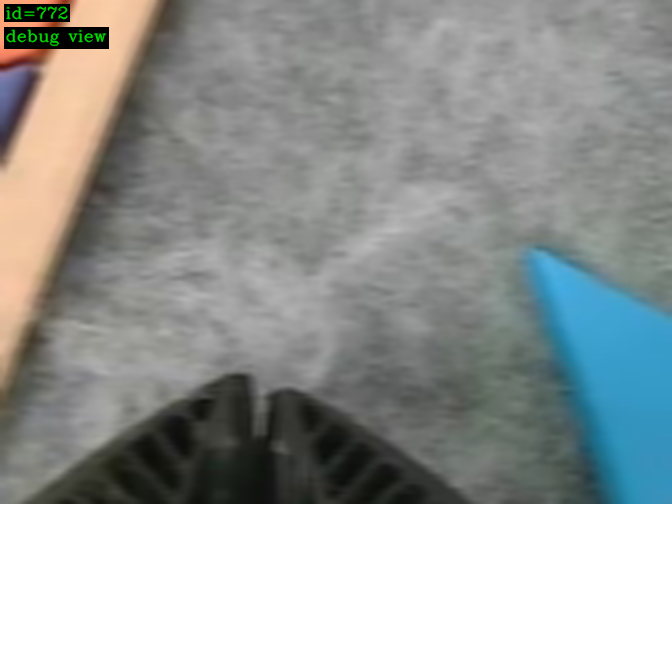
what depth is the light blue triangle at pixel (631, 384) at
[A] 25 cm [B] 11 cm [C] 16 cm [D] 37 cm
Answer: C
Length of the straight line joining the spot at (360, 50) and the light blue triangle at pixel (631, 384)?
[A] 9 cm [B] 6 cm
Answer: B
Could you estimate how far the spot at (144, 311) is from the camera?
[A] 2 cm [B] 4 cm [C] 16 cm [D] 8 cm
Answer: C
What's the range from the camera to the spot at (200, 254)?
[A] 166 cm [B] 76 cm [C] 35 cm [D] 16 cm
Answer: D
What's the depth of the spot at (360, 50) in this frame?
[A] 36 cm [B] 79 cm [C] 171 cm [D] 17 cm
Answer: D
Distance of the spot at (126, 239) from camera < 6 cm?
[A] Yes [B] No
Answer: B
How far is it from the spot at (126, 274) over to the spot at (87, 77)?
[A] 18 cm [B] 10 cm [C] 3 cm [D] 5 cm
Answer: C
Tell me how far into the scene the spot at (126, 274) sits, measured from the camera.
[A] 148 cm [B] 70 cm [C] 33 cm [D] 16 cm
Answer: D
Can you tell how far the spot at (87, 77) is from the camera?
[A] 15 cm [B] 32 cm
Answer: A
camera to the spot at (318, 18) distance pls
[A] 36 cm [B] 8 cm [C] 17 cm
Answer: C
